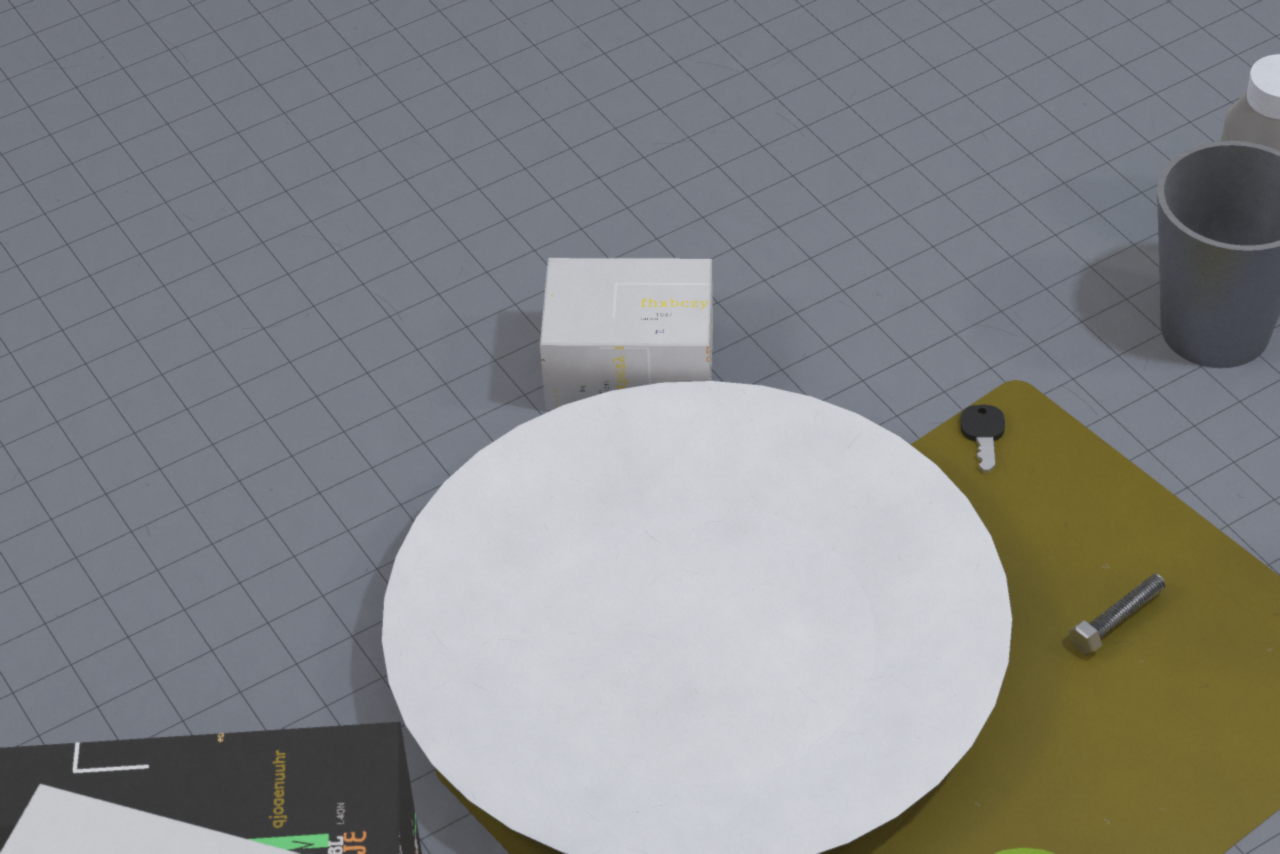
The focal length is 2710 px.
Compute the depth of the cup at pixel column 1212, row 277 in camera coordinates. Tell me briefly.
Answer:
I'd estimate 117.8 centimeters.
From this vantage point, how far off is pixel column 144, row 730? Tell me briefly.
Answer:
Roughly 110.9 centimeters from the viewpoint.
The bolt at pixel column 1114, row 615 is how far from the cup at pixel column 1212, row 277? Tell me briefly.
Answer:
I get 16.3 centimeters.
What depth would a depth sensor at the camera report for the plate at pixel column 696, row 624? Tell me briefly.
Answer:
113.1 centimeters from the camera.
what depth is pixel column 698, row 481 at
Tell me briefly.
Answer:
Around 118.1 centimeters.
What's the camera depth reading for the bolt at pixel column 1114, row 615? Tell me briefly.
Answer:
It's roughly 112.1 centimeters from the lens.
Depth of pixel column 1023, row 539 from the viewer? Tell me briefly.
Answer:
116.2 centimeters from the camera.
